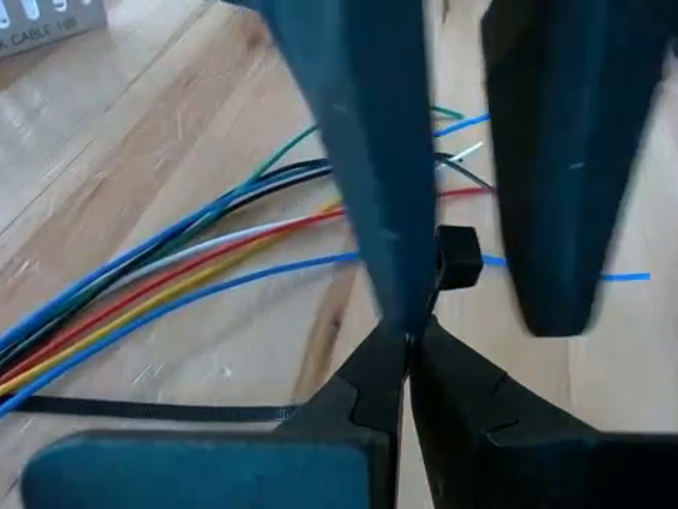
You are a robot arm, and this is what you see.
Q1. How far is the surface at (194, 160) from where the picture was taken? Give it in mm.
A1. 214 mm.

Q2. Say whether the surface at (130, 355) sits closer to the lens than the surface at (541, 259) does.
A2. Nope.

Q3. Is the surface at (492, 272) further away from the camera than the thin black ziptie located at (146, 414)?
A3. Yep.

Q4. Please estimate how far the surface at (541, 259) lies from the thin black ziptie located at (146, 414). Give it in mm.
A4. 129 mm.

Q5. Looking at this photo, what's the depth of the surface at (670, 396)? Give it in mm.
A5. 182 mm.

